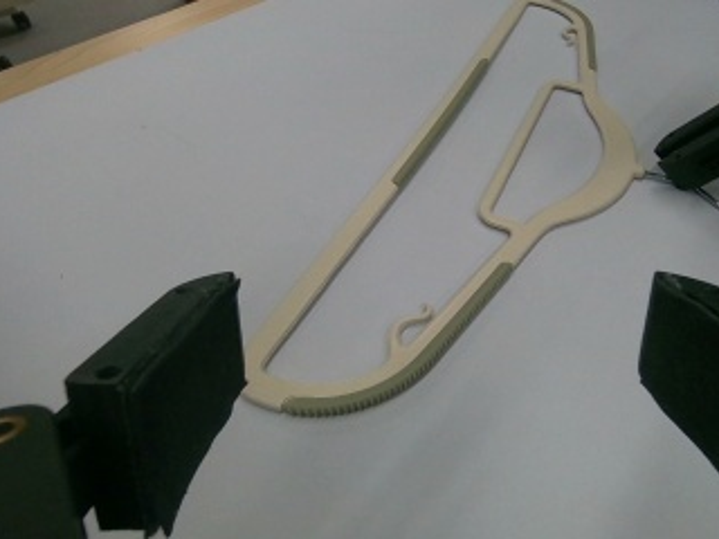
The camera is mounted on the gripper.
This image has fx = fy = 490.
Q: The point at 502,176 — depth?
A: It's roughly 270mm from the lens.
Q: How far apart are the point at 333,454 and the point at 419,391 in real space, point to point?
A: They're about 41mm apart.
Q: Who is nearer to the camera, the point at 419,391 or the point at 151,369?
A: Going with the point at 151,369.
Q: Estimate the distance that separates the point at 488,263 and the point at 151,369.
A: It comes to 187mm.
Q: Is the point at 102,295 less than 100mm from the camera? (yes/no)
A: no
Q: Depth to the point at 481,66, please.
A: Roughly 341mm.
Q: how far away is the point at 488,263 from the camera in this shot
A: Depth: 231mm.
